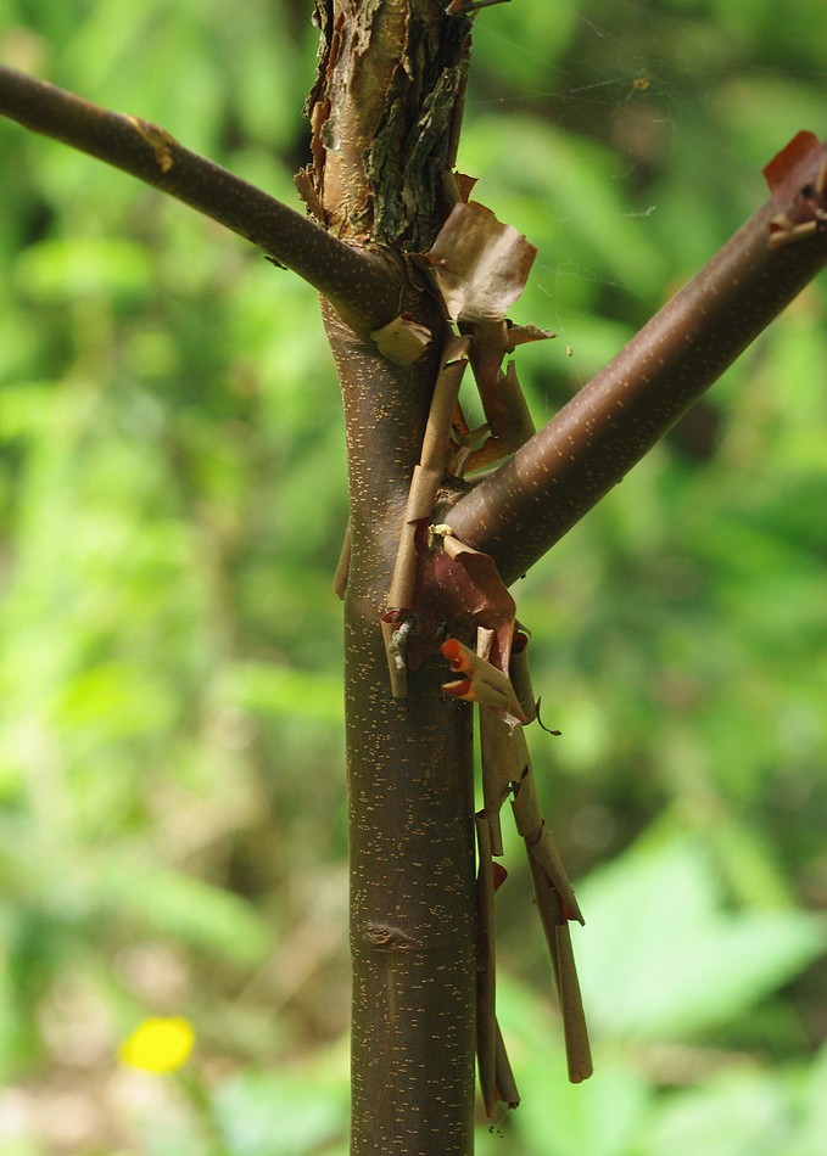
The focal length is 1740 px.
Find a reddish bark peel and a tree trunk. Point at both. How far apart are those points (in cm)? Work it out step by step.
Reddish bark peel: pixel (479, 264), depth ≈ 37.5 cm
Tree trunk: pixel (411, 733), depth ≈ 37.9 cm
Gap across the image ≈ 10.3 cm
Depth gap = 37.9 - 37.5 = 0.4 cm
Distance = √(gap across the image² + depth gap²) = √(10.3² + 0.4²) = 10.3 cm
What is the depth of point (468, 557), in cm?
36.5
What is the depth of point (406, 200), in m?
0.378
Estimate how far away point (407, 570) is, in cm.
37.0
